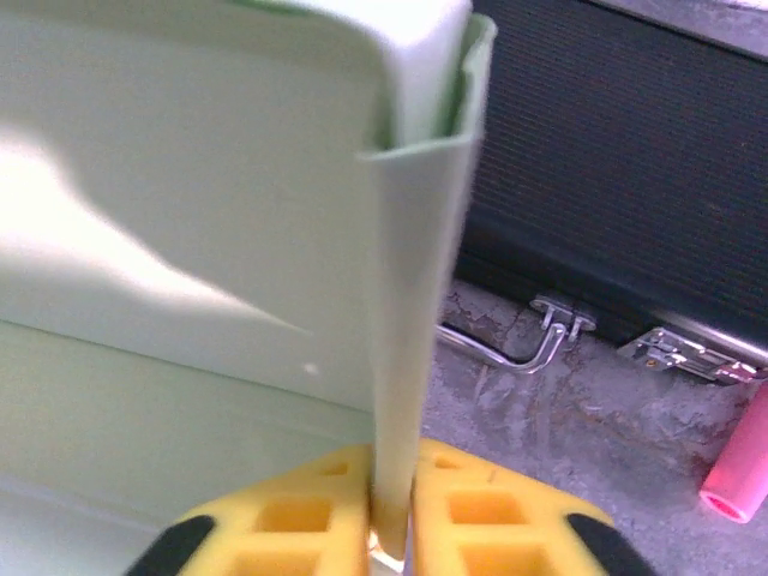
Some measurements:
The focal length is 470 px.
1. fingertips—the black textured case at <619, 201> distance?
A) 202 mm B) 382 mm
A
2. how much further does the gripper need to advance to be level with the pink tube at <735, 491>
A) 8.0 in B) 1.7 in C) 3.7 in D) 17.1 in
C
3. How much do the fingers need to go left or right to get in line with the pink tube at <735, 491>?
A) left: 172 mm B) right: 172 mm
B
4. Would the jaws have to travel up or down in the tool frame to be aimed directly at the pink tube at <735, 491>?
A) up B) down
B
